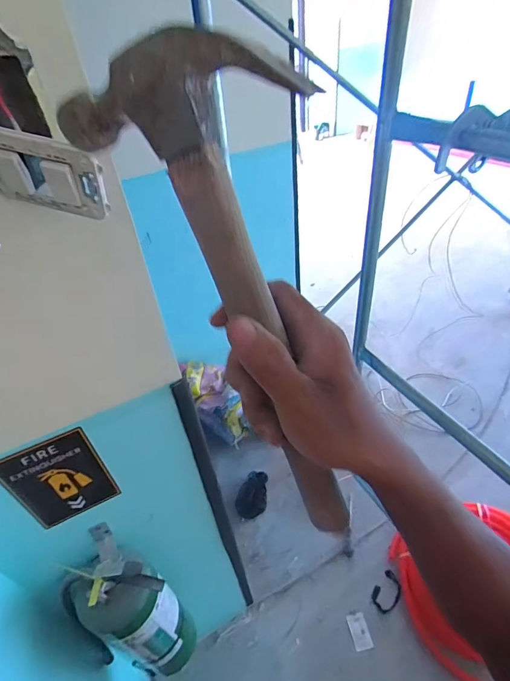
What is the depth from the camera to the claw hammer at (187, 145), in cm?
21.7
